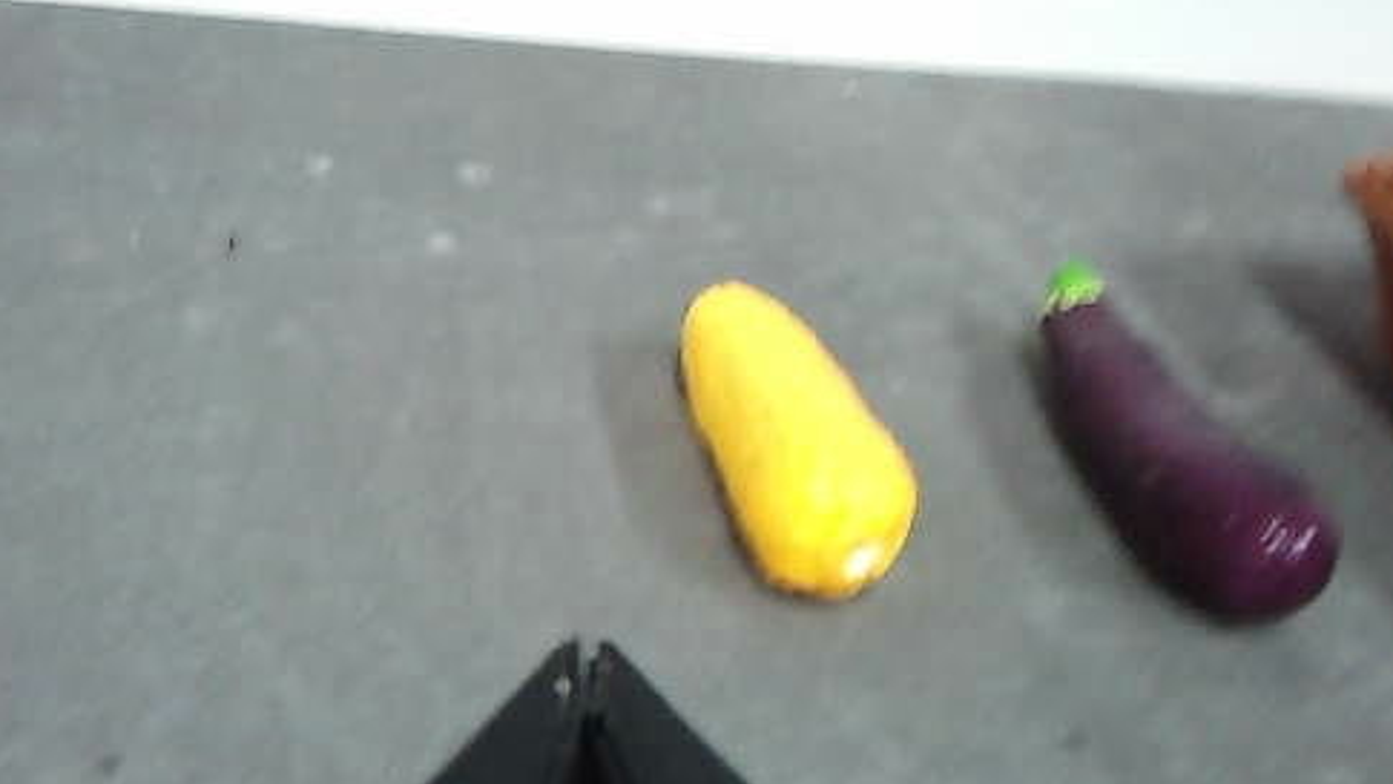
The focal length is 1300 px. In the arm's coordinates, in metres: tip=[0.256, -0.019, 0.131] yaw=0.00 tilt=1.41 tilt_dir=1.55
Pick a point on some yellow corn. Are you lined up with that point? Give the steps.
Yellow corn: pixel (822, 486)
Where the gripper would land if it went straight down: below the picture
Error right in the picture ≈ 0.071 m
Error up in the picture ≈ 0.175 m
Picture right, in the arm's axes = (cos(yaw), sin(yaw)) = (cos(0.00), sin(0.00)) = (1.000, 0.000)
Picture up, in the arm's axes = (-sin(yaw), cos(yaw)) = (0.000, 1.000)
Move = error right × picture right + error up × picture up = 0.071 × (1.000, 0.000) + 0.175 × (0.000, 1.000) = (0.071, 0.175) m
Goal = tip + move = (0.256, -0.019) + (0.071, 0.175) = (0.327, 0.156) m
Length of the move = √(0.071² + 0.175²) = 0.189 m
Lined up (within 0.02 m)? 0.189 ≥ 0.02, so no
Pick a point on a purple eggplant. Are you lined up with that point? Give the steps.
Purple eggplant: pixel (1216, 521)
Where the gripper would land if it went straight down: below the picture
Error right in the picture ≈ 0.178 m
Error up in the picture ≈ 0.184 m
Picture right, in the arm's axes = (cos(yaw), sin(yaw)) = (cos(0.00), sin(0.00)) = (1.000, 0.000)
Picture up, in the arm's axes = (-sin(yaw), cos(yaw)) = (0.000, 1.000)
Move = error right × picture right + error up × picture up = 0.178 × (1.000, 0.000) + 0.184 × (0.000, 1.000) = (0.178, 0.184) m
Goal = tip + move = (0.256, -0.019) + (0.178, 0.184) = (0.434, 0.165) m
Length of the move = √(0.178² + 0.184²) = 0.256 m
Lined up (within 0.02 m)? 0.256 ≥ 0.02, so no
